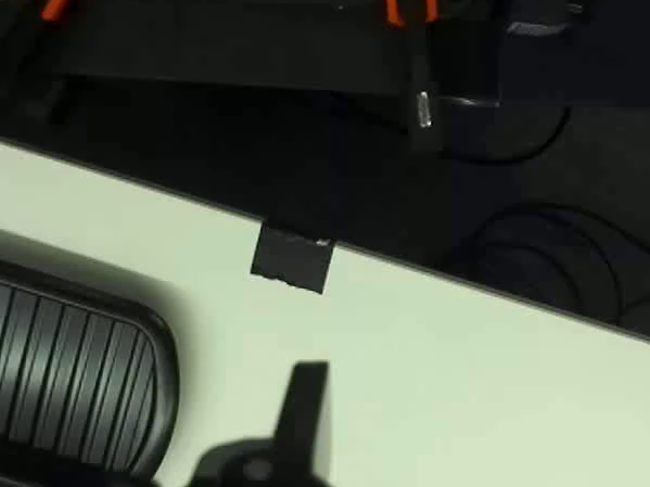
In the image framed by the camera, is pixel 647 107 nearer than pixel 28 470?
Yes

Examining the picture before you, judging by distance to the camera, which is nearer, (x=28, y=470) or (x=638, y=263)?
(x=28, y=470)

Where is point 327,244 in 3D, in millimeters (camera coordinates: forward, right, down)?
(526, 2, 1)

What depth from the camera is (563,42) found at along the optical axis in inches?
19.42

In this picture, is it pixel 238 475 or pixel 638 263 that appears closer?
pixel 238 475

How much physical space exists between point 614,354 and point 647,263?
2.828 feet

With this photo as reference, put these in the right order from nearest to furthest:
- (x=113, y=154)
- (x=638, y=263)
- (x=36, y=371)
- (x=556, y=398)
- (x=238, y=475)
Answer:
(x=238, y=475) → (x=556, y=398) → (x=36, y=371) → (x=638, y=263) → (x=113, y=154)

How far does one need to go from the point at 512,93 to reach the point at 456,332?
158mm

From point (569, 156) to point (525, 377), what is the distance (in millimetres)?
855

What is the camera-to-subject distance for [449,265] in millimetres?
1351

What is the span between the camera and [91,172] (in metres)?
0.538

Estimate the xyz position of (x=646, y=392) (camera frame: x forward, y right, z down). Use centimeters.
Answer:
(51.4, 21.5, 10.0)

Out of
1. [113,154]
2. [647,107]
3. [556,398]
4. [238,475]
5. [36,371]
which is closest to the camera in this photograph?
[238,475]

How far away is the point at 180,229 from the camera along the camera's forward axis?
0.536 metres

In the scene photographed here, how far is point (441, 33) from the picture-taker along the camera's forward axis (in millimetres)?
500

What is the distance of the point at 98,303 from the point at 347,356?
16.5 centimetres

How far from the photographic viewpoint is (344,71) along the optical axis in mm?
504

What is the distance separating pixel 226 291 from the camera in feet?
1.764

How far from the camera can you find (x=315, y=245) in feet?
1.728

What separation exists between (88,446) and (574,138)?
3.233ft

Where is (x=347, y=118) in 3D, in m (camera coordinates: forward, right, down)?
(1.352, 0.040, -0.208)

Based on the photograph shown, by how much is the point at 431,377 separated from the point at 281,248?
0.133 m

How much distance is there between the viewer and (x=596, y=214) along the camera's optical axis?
4.276 feet
